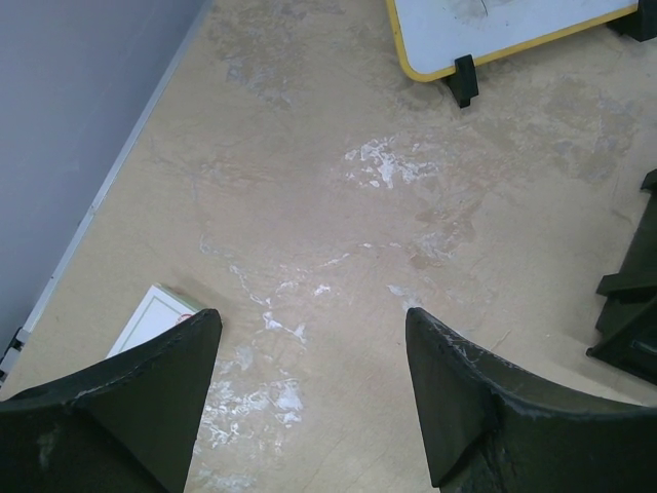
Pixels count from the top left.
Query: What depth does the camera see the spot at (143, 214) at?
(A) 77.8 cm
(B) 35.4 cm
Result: B
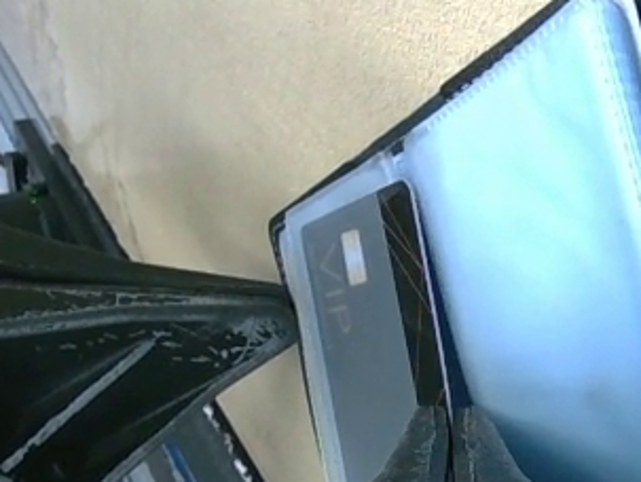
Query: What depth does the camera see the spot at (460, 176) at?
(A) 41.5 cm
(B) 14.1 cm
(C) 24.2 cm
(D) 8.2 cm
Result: B
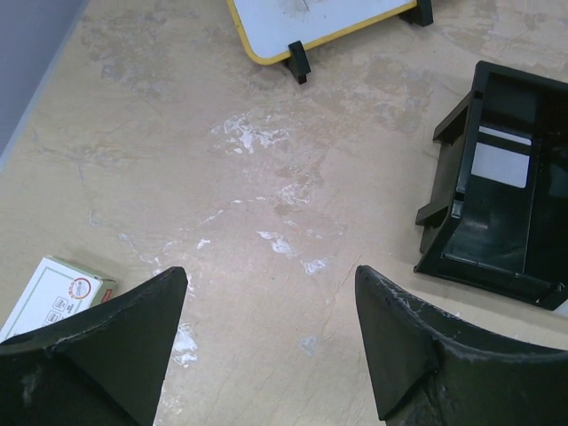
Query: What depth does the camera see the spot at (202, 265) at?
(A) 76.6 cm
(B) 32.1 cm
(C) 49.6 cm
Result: B
